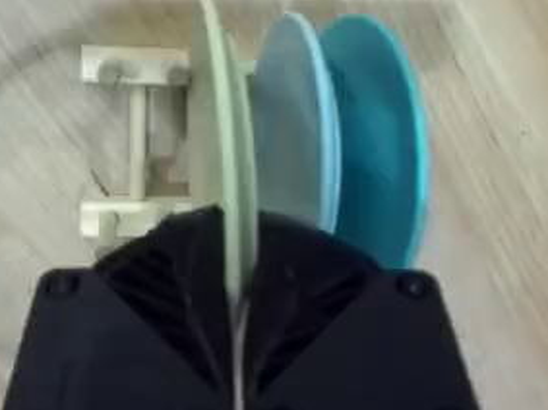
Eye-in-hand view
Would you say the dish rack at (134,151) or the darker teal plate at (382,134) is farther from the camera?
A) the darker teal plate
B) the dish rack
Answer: B
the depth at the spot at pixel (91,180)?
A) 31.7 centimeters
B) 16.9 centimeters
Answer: A
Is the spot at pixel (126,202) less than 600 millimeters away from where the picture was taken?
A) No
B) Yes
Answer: B
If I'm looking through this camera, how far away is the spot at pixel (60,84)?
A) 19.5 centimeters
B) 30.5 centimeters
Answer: B
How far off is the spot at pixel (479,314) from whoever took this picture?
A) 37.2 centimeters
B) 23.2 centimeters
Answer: A
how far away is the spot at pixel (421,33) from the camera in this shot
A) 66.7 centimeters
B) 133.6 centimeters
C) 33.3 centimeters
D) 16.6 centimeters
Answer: C
